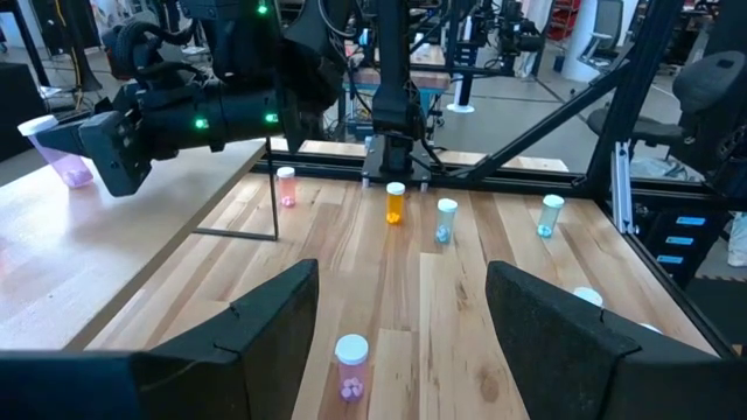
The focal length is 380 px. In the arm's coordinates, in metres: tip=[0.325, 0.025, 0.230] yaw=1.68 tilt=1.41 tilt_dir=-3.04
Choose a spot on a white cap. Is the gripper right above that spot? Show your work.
White cap: at (351, 349)
Where the gripper would land: below the picture
Gap right in the picture: about -0.025 m
Gap up in the picture: about 0.135 m
Picture right, in the arm's axes = (cos(yaw), sin(yaw)) = (cos(1.68), sin(1.68)) = (-0.109, 0.994)
Picture up, in the arm's axes = (-sin(yaw), cos(yaw)) = (-0.994, -0.109)
Move = gap right * picture right + gap up * picture up = -0.025 * (-0.109, 0.994) + 0.135 * (-0.994, -0.109) = (-0.131, -0.040) m
Goal = tip + move = (0.325, 0.025) + (-0.131, -0.040) = (0.194, -0.015) m
Length of the move = sqrt((-0.131)^2 + (-0.040)^2) = 0.137 m
Lined up (within 0.02 m)? 0.137 >= 0.02, so no
